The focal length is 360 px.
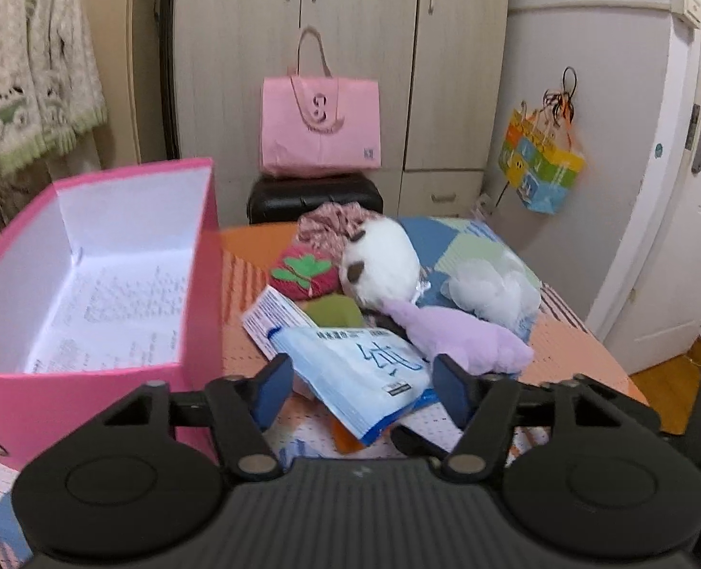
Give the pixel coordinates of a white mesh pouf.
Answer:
(493, 288)

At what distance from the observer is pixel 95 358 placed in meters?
0.246

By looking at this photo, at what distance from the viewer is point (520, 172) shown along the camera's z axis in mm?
900

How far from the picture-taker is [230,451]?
6.7cm

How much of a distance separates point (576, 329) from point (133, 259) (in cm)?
49.9

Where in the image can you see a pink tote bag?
[320,120]

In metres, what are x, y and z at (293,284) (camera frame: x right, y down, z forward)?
(-0.051, 0.000, 0.319)

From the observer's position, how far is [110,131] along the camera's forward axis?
0.877 m

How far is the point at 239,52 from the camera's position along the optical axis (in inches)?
30.95

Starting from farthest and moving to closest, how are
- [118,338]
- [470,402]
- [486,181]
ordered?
[486,181], [118,338], [470,402]

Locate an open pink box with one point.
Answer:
(202, 269)

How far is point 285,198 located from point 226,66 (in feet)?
1.380

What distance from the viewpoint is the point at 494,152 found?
3.853 feet

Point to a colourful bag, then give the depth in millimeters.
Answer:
[541,169], 804 millimeters

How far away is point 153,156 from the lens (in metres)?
1.044

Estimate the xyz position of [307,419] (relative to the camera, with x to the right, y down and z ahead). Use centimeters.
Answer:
(-3.0, 9.3, 23.4)

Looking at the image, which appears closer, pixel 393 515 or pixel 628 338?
pixel 393 515

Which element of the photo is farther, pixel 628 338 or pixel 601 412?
pixel 628 338

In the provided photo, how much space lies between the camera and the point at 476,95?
1.042 metres

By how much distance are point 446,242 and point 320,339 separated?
0.290 meters

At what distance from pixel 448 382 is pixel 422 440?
0.328ft

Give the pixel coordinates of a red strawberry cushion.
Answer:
[302,269]

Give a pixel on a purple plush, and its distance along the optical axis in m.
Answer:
[461, 336], 0.234 m
